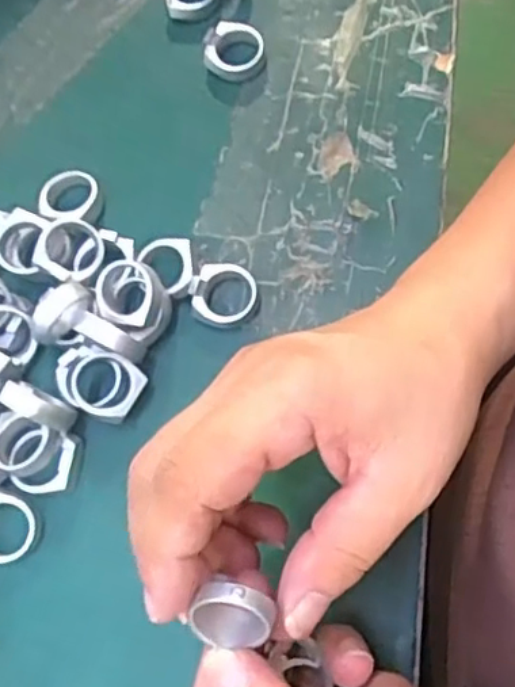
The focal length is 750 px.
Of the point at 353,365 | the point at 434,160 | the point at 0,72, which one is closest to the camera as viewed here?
the point at 353,365

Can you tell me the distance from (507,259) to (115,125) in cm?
19.9

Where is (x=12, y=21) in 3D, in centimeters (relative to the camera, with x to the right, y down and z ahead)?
(-11.2, -15.2, 38.4)

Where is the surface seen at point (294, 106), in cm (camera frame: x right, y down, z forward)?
(1.9, -10.4, 33.8)

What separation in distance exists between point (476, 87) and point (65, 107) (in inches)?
35.97

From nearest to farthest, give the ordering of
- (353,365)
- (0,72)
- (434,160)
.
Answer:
(353,365), (434,160), (0,72)

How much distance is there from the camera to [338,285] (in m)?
0.31

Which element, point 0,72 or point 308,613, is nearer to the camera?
point 308,613

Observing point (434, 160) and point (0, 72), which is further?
point (0, 72)

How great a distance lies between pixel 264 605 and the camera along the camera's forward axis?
0.673ft

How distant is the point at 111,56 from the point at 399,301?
0.21 meters

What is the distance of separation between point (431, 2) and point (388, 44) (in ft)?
0.10

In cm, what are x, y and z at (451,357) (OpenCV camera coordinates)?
(5.9, 0.4, 22.1)

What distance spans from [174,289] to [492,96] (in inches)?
38.20

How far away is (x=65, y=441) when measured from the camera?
0.30 meters

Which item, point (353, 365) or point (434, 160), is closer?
point (353, 365)

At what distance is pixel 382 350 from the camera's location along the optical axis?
0.21 m

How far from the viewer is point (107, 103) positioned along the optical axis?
1.195ft

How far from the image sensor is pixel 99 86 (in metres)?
0.37

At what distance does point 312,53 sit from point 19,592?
0.26m

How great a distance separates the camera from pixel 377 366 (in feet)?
0.69

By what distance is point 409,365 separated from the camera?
214 mm

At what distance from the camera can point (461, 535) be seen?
1.099ft
